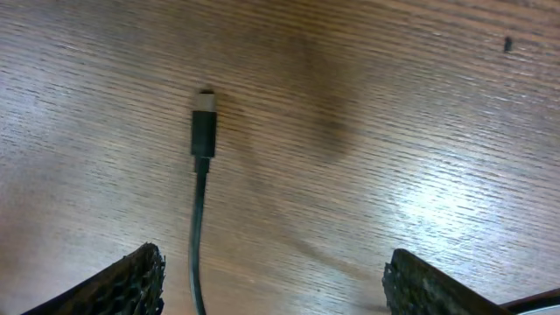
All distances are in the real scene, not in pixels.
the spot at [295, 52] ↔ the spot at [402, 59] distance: 1.5 in
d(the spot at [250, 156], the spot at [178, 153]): 1.4 in
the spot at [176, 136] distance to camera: 5.0 in
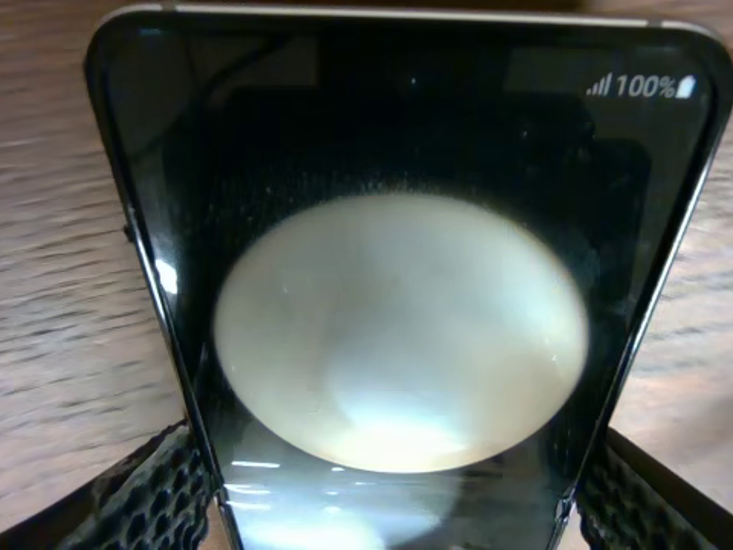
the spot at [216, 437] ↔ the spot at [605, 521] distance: 2.7 in
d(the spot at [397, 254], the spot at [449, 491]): 2.1 in
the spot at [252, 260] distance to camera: 2.8 in
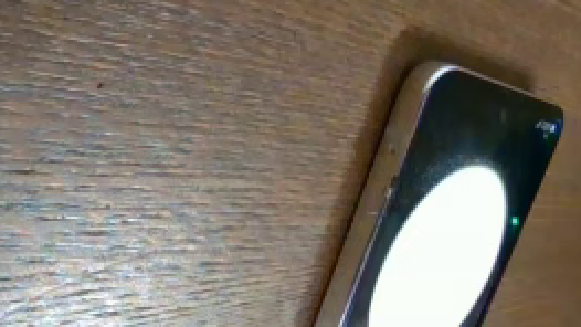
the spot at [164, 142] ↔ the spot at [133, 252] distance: 0.8 in
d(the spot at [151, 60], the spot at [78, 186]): 0.9 in
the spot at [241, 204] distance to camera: 5.3 in
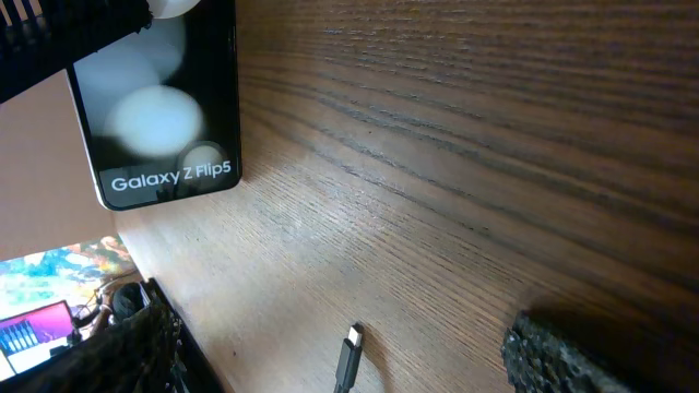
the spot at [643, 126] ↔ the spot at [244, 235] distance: 8.3 in
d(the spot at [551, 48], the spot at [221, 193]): 8.5 in
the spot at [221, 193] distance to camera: 9.7 in
